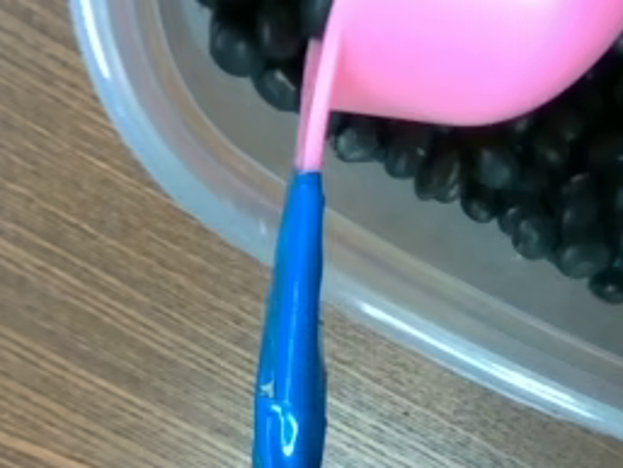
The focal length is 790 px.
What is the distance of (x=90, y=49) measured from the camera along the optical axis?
95 mm

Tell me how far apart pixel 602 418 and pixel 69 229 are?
0.120m

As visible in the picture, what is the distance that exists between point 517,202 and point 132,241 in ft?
0.286

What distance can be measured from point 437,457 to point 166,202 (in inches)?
3.96

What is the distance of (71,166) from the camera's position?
0.569ft

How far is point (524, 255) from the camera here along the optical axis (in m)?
0.145

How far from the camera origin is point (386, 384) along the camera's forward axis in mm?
201

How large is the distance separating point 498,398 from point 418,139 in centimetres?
9.4

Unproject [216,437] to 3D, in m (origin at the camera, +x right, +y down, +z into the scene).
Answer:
(-0.025, 0.053, 0.203)

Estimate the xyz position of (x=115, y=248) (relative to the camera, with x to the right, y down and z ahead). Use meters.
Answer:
(-0.046, 0.004, 0.182)

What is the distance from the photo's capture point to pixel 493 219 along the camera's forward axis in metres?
0.147

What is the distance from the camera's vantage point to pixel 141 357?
192 mm

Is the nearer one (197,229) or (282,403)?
(282,403)

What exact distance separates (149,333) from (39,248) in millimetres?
33

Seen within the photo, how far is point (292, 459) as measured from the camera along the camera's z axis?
0.084 metres

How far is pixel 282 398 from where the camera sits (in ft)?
0.284

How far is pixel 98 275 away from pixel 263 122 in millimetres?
74

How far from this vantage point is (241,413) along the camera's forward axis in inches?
7.89

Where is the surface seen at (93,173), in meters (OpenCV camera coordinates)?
(-0.049, -0.013, 0.175)

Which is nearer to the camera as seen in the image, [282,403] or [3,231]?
[282,403]
